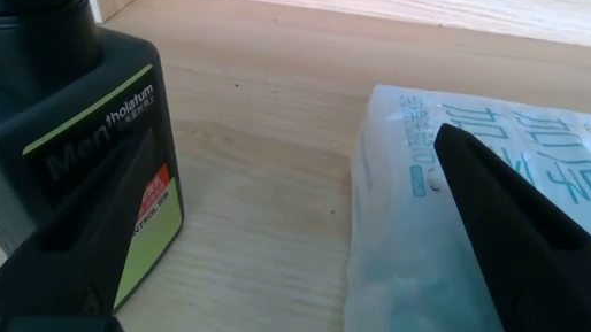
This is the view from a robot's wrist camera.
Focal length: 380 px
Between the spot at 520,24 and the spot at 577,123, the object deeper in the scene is the spot at 520,24.
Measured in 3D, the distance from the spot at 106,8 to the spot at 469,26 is 336 mm.
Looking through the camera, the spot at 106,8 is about 321 mm away.
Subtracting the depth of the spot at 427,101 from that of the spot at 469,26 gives 182 mm.
